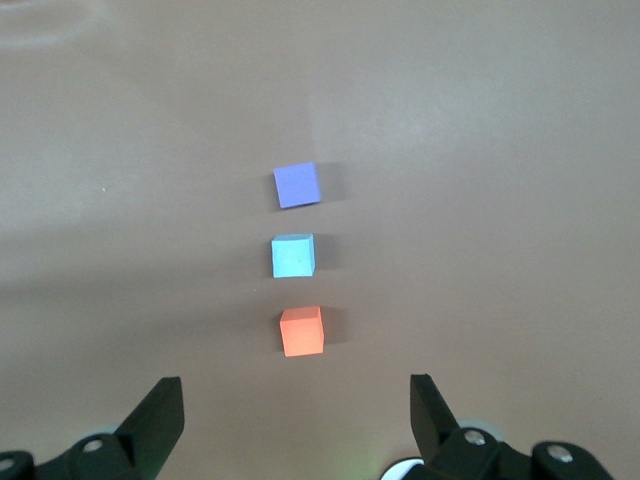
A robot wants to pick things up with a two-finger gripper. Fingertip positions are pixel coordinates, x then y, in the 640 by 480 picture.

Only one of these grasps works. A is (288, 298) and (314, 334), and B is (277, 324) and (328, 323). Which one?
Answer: B

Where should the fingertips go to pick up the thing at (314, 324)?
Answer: [[278, 319], [327, 337]]

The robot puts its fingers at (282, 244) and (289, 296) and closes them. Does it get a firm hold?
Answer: No

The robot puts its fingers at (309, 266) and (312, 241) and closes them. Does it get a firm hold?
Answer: No

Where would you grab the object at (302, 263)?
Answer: [[270, 255], [318, 253]]

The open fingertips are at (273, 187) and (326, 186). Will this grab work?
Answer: Yes

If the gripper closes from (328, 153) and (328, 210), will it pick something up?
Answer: No

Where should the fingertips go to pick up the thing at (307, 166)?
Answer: [[274, 189], [325, 180]]

